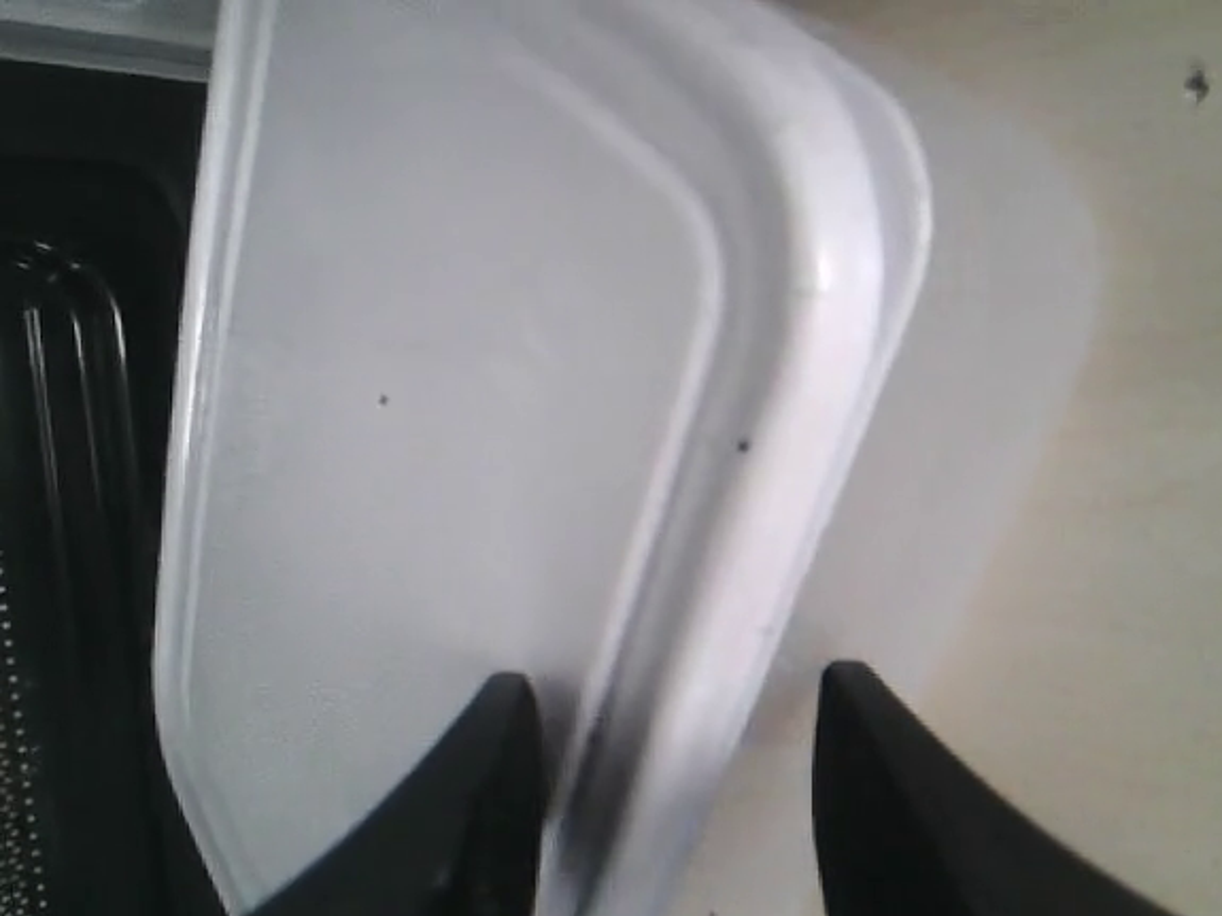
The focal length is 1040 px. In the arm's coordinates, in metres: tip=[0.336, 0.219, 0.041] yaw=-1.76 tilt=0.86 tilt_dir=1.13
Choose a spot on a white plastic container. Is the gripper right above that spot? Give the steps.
White plastic container: at (555, 277)
Going straight down, the gripper lands at: (671, 741)
Offset right in the image ~ -0.013 m
Offset up in the image ~ 0.052 m
Image right, in the arm's axes = (cos(yaw), sin(yaw)) = (cos(-1.76), sin(-1.76)) = (-0.188, -0.982)
Image up, in the arm's axes = (-sin(yaw), cos(yaw)) = (0.982, -0.188)
Move = offset right * image right + offset up * image up = -0.013 * (-0.188, -0.982) + 0.052 * (0.982, -0.188) = (0.054, 0.003) m
Target = tip + move = (0.336, 0.219) + (0.054, 0.003) = (0.390, 0.222) m
Distance to move = sqrt(0.054**2 + 0.003**2) = 0.054 m
Lined up (within 0.02 m)? 0.054 >= 0.02, so no
